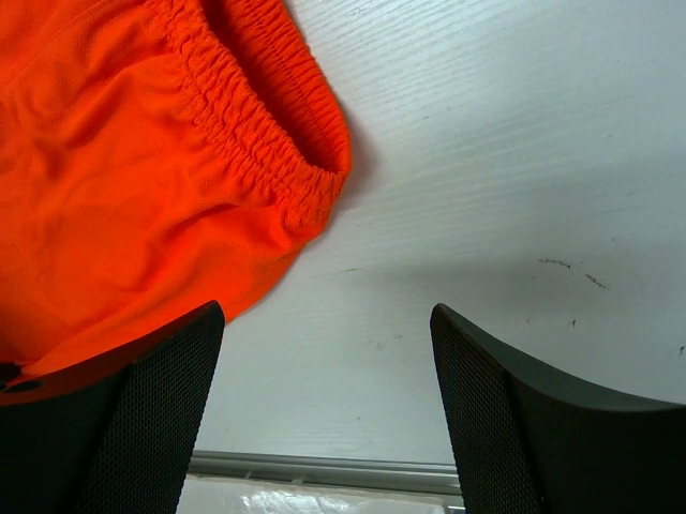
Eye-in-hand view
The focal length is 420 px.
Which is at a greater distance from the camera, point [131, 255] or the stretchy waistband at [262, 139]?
Point [131, 255].

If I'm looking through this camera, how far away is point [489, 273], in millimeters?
232 millimetres.

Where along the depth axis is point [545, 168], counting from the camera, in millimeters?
202 millimetres.

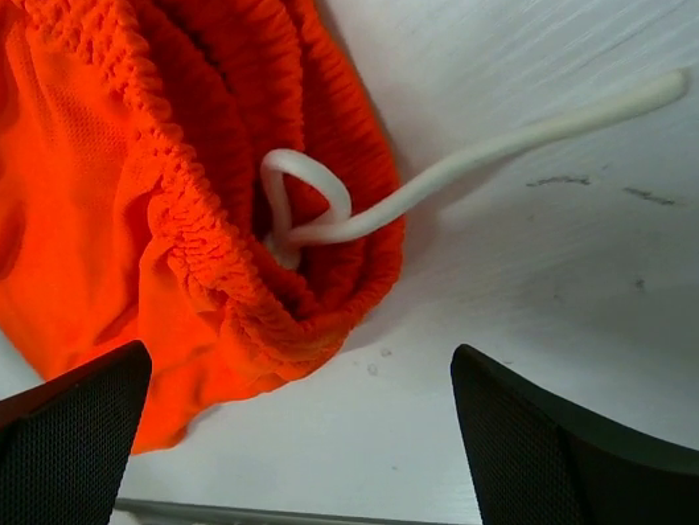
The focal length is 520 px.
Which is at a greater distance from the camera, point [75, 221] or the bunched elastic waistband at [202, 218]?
Point [75, 221].

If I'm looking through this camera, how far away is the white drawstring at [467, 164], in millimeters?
147 millimetres.

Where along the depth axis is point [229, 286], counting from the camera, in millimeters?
147 millimetres.

